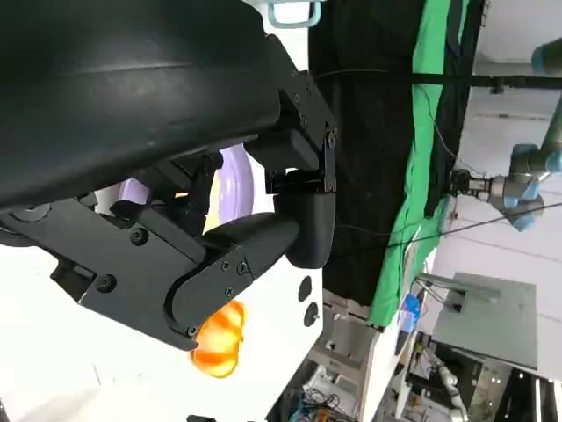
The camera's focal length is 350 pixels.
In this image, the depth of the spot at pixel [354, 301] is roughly 1.09 m.
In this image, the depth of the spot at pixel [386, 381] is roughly 1.50 m.
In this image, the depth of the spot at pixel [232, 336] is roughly 0.46 m.
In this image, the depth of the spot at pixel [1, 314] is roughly 0.26 m.
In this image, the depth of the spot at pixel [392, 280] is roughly 1.03 m.
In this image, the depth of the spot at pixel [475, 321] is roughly 1.28 m.
